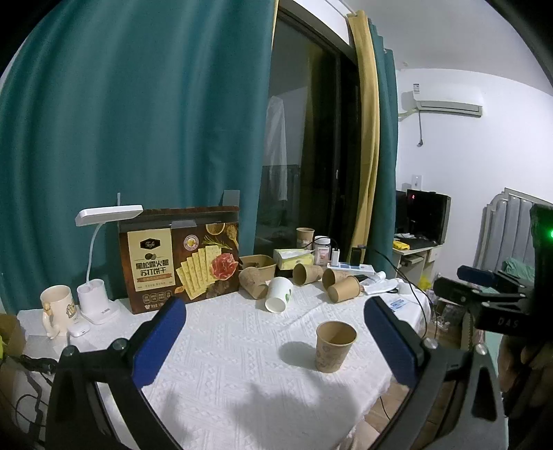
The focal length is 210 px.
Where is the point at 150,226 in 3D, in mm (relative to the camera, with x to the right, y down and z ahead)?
(-285, -23, 431)

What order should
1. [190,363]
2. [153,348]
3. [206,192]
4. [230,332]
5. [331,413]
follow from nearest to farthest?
[153,348]
[331,413]
[190,363]
[230,332]
[206,192]

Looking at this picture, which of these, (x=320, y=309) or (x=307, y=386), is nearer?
(x=307, y=386)

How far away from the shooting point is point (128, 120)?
1.310 feet

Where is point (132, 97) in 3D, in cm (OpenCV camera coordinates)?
(-37.5, -36.8, 38.1)

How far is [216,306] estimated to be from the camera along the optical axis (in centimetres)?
53.7

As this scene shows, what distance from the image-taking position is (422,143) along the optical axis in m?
1.674

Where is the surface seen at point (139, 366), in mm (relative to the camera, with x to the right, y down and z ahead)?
(-52, 50, 58)

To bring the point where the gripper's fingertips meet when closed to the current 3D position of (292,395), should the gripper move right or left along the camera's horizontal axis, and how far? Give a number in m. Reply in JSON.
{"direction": "right", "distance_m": 0.031}

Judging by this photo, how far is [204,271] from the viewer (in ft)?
1.795

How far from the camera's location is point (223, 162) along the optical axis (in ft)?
2.042

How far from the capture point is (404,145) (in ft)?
6.057

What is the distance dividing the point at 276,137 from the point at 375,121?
2.392 ft

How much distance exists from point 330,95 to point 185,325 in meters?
1.533

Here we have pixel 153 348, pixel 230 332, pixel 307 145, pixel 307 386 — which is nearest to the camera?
pixel 153 348

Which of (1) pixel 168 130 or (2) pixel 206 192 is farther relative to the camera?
(2) pixel 206 192

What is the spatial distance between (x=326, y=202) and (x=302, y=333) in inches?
41.15

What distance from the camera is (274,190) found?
4.973 ft

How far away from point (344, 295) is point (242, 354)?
33.5cm

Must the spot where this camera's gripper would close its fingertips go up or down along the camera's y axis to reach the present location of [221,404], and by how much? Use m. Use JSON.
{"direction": "down", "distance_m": 0.226}

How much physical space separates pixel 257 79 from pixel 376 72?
1.016 m

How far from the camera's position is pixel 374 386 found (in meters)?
0.281

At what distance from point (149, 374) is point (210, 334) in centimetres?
40.2

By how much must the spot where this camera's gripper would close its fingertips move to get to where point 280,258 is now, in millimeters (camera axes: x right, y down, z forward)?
(24, 41, 584)

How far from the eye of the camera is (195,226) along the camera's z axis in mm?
505

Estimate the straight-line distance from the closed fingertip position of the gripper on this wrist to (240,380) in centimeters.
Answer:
28.1

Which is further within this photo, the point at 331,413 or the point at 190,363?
the point at 190,363
